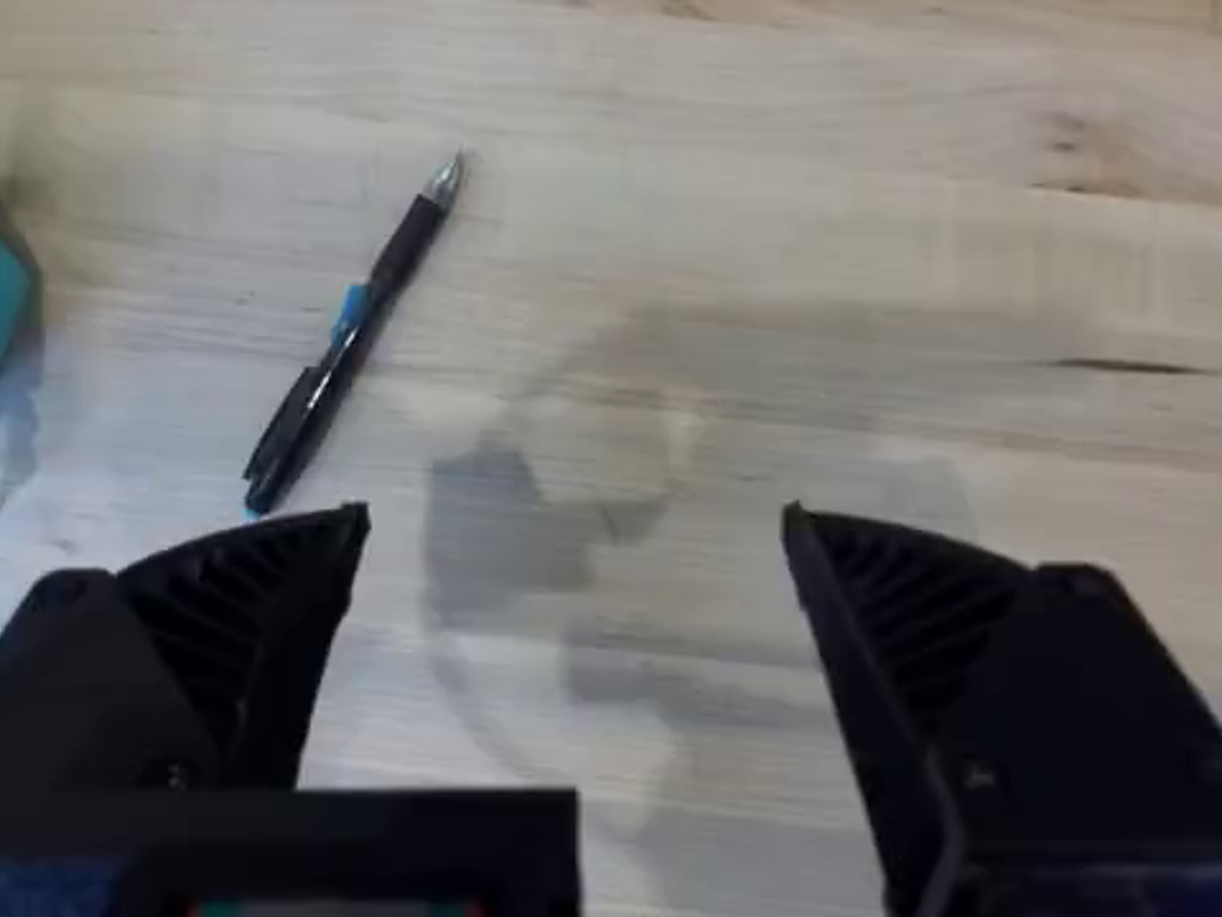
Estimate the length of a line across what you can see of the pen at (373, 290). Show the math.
Physical size ≈ 14.1 cm
Edge pixels: (250, 511), (443, 167)
Size in the image = √((443 - 250)² + (511 - 167)²) = 394 px
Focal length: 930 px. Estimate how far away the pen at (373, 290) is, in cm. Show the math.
Distance = focal length × physical size / size in the image = 930 × 14.1 / 394 = 33.3 cm
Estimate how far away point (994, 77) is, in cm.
32.3
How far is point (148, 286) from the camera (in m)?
0.338
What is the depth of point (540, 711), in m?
0.342
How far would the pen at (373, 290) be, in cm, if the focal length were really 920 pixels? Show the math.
Distance = focal length × physical size / size in the image = 920 × 14.1 / 394 = 32.9 cm
